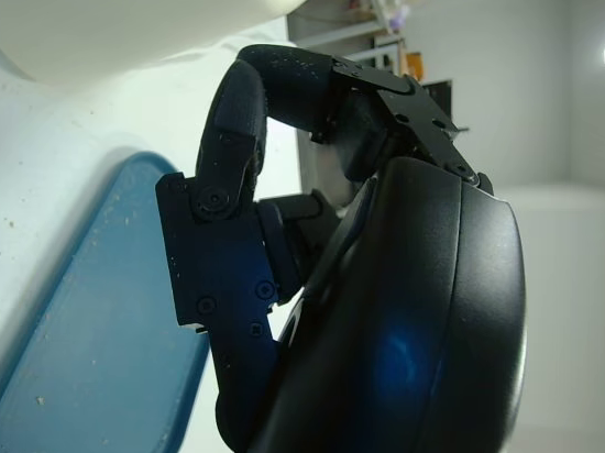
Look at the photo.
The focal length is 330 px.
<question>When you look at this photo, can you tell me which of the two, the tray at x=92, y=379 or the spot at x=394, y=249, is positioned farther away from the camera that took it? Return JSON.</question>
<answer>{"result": "tray at x=92, y=379"}</answer>
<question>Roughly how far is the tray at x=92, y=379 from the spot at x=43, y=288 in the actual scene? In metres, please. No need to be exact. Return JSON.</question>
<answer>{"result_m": 0.07}</answer>
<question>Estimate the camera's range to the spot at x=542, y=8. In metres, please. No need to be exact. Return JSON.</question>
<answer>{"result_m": 3.32}</answer>
